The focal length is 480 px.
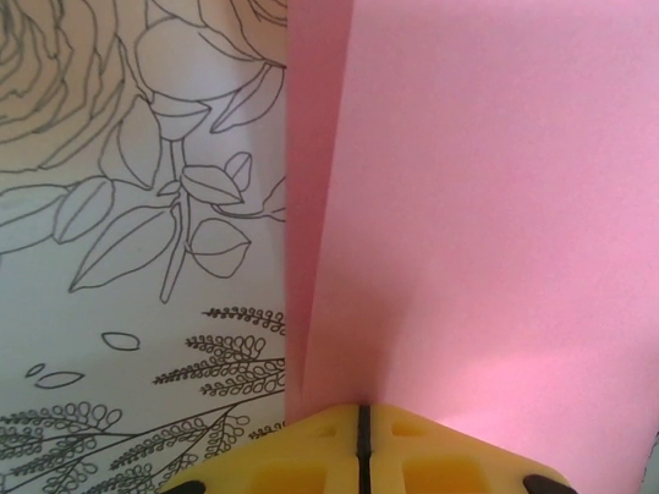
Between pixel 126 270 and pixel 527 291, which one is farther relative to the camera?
pixel 527 291

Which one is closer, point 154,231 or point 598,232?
point 154,231

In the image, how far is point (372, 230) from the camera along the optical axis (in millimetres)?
82

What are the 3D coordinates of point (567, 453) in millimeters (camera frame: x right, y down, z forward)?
(59, 51, 113)

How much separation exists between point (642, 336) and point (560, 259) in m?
0.039

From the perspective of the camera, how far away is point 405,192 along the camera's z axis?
0.270 ft

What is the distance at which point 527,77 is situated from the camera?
8.3cm

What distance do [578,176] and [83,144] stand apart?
0.087m

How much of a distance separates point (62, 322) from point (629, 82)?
0.109m

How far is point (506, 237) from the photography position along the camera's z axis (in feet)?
0.297

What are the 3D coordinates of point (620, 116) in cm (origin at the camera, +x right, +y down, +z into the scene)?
(5.8, -2.6, 9.2)

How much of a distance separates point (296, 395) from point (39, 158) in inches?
2.18

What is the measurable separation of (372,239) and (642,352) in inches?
3.26

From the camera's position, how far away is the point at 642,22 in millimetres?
87

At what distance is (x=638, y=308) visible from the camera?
0.357 feet

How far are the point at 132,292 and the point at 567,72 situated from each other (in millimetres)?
84

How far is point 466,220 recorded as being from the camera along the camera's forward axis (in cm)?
8.7

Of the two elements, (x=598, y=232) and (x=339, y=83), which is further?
(x=598, y=232)

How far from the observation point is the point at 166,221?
2.85 inches

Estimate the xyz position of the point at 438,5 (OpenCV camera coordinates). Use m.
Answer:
(0.017, -0.039, 0.075)

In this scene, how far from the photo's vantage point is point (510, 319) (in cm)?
9.6
